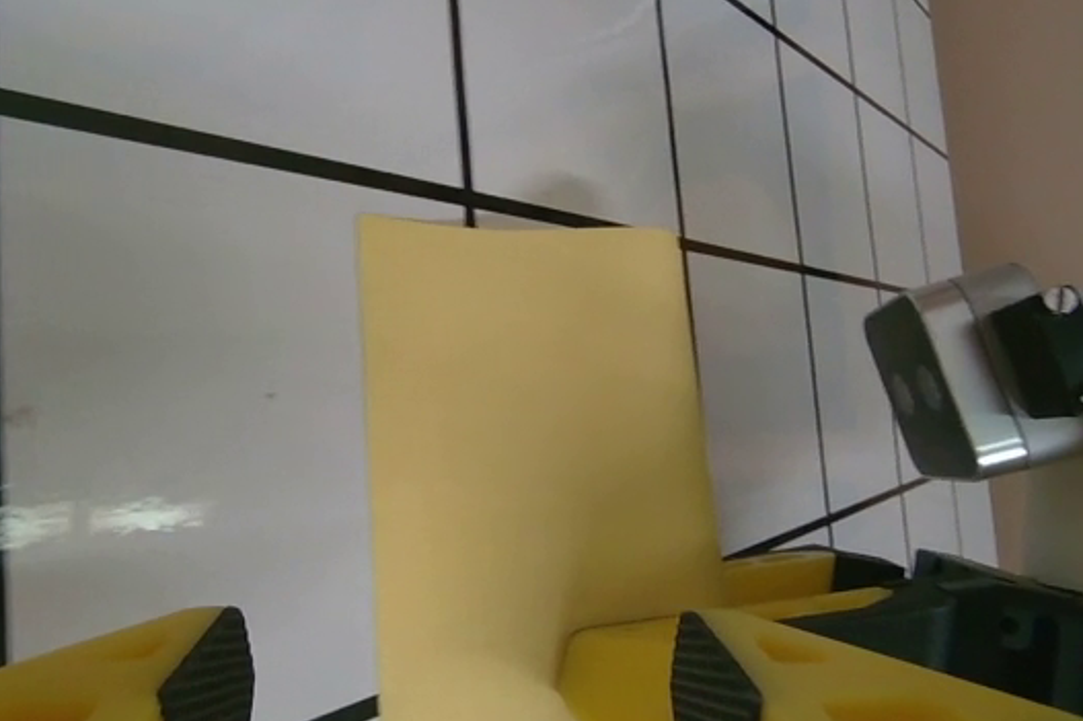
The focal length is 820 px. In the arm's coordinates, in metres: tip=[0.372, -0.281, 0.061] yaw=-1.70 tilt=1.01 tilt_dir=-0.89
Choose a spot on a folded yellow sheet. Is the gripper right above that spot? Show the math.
Folded yellow sheet: at (516, 448)
Spot straight below the gripper: (219, 609)
Gap right in the image ≈ 0.070 m
Gap up in the image ≈ 0.029 m
Image right, in the arm's axes = (cos(yaw), sin(yaw)) = (cos(-1.70), sin(-1.70)) = (-0.129, -0.992)
Image up, in the arm's axes = (-sin(yaw), cos(yaw)) = (0.992, -0.129)
Move = gap right × image right + gap up × image up = 0.070 × (-0.129, -0.992) + 0.029 × (0.992, -0.129) = (0.020, -0.073) m
New position = tip + move = (0.372, -0.281) + (0.020, -0.073) = (0.392, -0.354) m
Distance to move = √(0.020² + (-0.073)²) = 0.076 m
Lined up (within 0.02 m)? 0.076 ≥ 0.02, so no
